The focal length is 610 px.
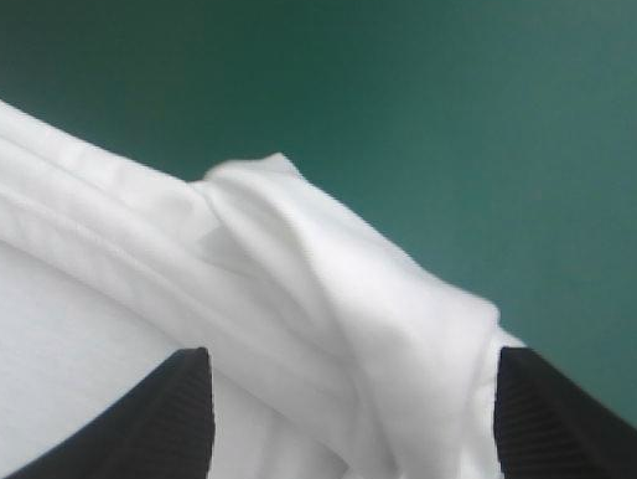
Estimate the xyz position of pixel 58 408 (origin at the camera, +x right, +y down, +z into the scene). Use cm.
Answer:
(-10.6, 6.9, 25.9)

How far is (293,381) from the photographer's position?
0.761 ft

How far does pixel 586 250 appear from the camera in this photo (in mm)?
249

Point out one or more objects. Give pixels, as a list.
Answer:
- T-shirt (356, 297)

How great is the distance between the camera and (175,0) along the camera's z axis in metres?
0.315

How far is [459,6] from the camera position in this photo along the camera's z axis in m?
0.290

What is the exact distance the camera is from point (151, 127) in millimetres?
295

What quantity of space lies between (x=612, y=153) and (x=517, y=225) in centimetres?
5.2

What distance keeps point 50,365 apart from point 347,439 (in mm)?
131

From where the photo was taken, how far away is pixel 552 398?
0.310 ft

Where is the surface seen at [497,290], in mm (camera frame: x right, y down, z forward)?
(74, 21, 250)

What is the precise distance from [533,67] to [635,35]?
47 mm

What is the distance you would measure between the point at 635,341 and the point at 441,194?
9.6cm

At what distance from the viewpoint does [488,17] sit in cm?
28.6

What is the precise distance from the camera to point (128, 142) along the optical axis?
0.294m
